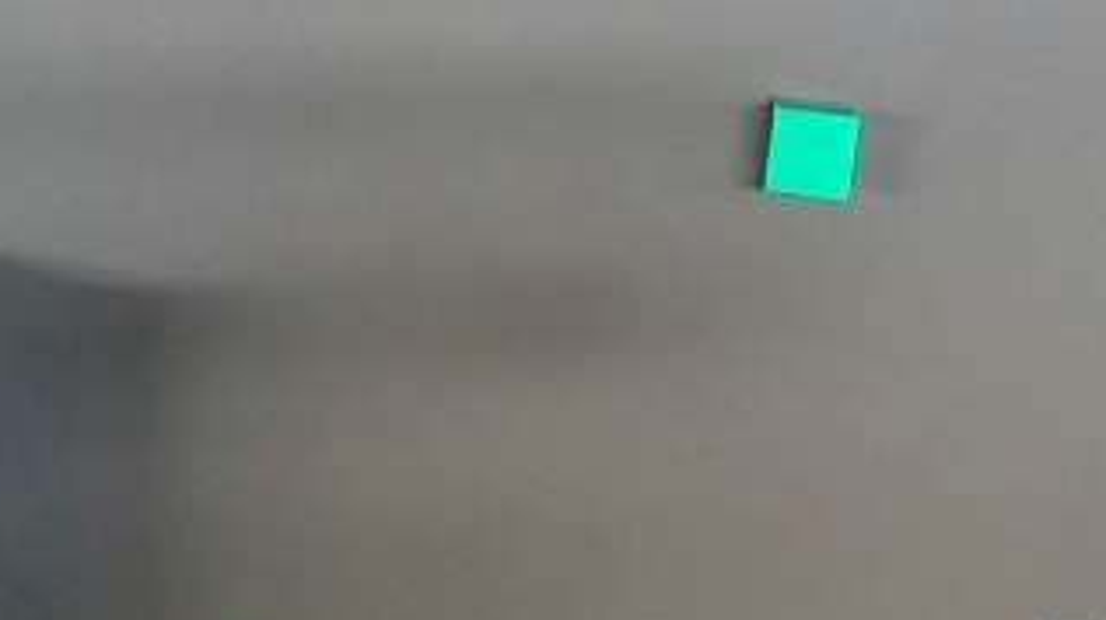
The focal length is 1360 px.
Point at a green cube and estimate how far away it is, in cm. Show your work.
Pixel: (813, 138)
Edge pixels: (806, 198), (817, 108)
Apparent size = sqrt((817 - 806)^2 + (198 - 108)^2) = 91 px
Actual size ≈ 3.8 cm
Depth = focal length * actual size / apparent size = 1360 * 3.8 / 91 = 56.8 cm
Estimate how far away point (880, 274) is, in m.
0.60
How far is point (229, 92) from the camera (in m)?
0.59
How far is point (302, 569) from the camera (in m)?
0.64
